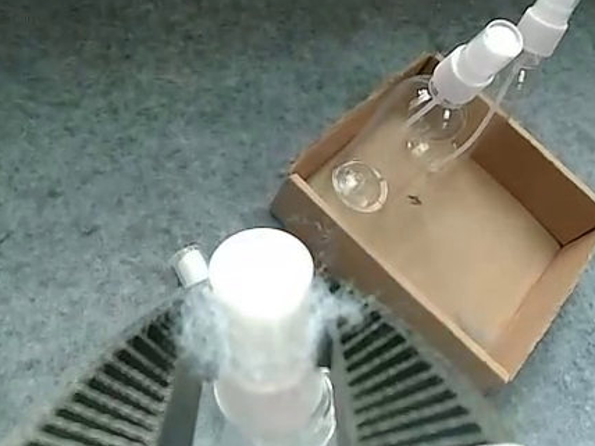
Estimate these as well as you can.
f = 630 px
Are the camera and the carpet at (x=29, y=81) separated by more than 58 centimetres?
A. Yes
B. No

B

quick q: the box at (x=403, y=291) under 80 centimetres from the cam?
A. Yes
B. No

A

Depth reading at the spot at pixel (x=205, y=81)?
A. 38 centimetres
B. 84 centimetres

A

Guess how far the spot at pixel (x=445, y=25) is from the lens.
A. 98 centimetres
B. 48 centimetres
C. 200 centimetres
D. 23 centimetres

B

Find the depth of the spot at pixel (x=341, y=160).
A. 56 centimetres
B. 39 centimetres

B

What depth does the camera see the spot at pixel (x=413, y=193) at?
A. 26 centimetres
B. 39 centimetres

B

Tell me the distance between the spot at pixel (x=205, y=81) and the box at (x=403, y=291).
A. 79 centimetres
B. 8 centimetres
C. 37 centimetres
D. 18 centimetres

D

